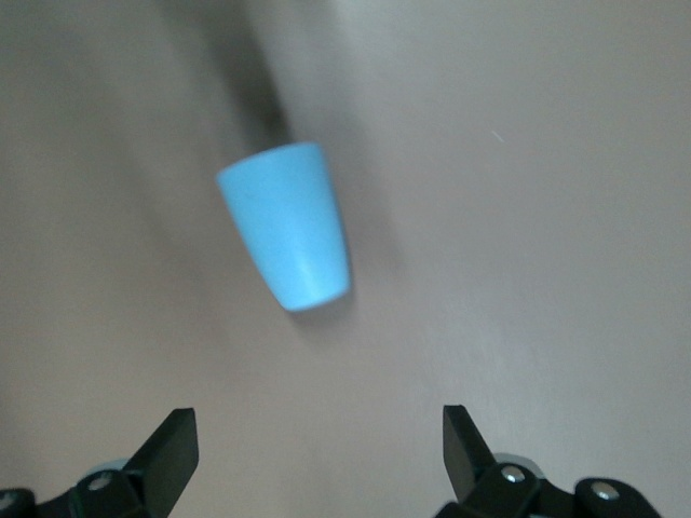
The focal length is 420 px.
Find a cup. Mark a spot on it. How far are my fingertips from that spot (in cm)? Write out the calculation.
Where the fingertips would meet: at (320, 412), depth ≈ 16.4 cm
Cup: at (276, 191), depth ≈ 28.0 cm
Forward = object depth - fingertip depth = 28.0 - 16.4 = 11.6 cm
Right of the fingertips ≈ -3.7 cm
Down from the fingertips ≈ -10.6 cm
Distance = sqrt(forward^2 + right^2 + down^2) = sqrt(11.6^2 + (-3.7)^2 + (-10.6)^2) = 16.1 cm
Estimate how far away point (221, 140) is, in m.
0.34
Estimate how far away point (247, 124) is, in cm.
34.0
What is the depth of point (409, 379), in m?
0.34
